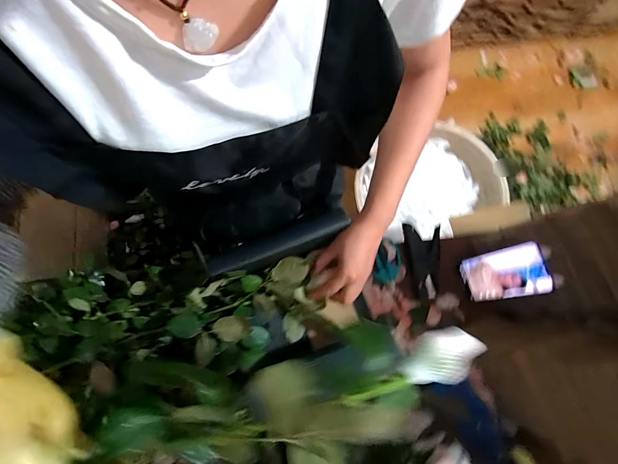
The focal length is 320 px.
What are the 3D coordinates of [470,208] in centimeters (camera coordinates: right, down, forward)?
(65.3, -9.7, 127.7)

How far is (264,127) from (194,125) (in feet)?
0.18

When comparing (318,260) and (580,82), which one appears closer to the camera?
(318,260)

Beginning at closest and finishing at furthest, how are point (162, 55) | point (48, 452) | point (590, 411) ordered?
1. point (162, 55)
2. point (48, 452)
3. point (590, 411)

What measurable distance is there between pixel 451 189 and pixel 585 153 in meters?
1.04

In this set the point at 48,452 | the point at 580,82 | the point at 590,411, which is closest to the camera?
the point at 48,452

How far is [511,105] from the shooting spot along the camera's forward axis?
180.8cm

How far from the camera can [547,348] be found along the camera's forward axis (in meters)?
0.42

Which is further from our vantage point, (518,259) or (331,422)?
(518,259)

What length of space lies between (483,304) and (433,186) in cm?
74.8

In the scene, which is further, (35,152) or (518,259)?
(518,259)

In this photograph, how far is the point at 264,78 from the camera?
233mm

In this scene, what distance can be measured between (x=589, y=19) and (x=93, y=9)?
230.9 cm

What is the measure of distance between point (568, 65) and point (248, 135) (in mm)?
2300

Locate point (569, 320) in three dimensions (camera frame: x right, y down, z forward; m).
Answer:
(0.390, 0.133, 0.471)

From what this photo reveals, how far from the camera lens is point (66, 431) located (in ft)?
0.78

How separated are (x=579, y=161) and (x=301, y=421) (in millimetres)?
2110

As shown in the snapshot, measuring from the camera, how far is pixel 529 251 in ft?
1.66

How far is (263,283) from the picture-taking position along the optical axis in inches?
19.02

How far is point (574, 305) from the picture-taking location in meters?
0.46

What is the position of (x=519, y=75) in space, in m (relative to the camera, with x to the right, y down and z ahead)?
(1.217, -0.904, 1.827)

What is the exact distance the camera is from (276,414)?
0.723 feet

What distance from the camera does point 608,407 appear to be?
0.35 m
